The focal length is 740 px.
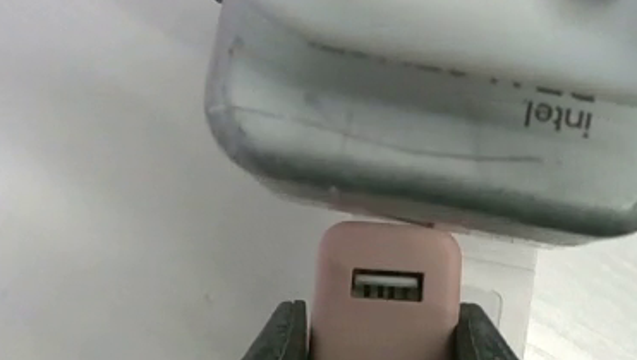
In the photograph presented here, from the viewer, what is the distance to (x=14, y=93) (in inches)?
11.15

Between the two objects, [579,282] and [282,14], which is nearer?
[282,14]

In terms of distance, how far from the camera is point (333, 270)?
12.8cm

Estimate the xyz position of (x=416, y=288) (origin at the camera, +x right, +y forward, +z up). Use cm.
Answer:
(1.7, 12.7, -1.9)

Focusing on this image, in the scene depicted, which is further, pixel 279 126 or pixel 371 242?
pixel 371 242

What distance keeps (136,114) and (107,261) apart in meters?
0.056

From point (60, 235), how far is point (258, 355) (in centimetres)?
17.1

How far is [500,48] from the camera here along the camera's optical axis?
2.16 inches

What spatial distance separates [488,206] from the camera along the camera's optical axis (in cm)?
5.9

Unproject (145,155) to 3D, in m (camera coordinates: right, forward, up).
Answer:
(-0.061, 0.275, 0.008)

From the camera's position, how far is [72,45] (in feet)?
0.955

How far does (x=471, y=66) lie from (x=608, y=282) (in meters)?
0.230

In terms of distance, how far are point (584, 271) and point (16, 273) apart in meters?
0.198

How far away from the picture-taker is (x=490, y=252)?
18.3 centimetres

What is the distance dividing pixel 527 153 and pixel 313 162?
1.7 centimetres

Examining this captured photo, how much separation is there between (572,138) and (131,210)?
227 mm

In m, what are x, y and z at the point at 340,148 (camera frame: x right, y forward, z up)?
(0.002, 0.060, 0.002)

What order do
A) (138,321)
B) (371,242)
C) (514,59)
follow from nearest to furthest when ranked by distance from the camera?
(514,59), (371,242), (138,321)

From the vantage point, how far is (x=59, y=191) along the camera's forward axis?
26.9cm

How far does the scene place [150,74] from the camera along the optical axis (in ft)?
0.942

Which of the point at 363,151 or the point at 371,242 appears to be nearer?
the point at 363,151

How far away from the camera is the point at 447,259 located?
12.7cm

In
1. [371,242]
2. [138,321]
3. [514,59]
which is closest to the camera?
[514,59]
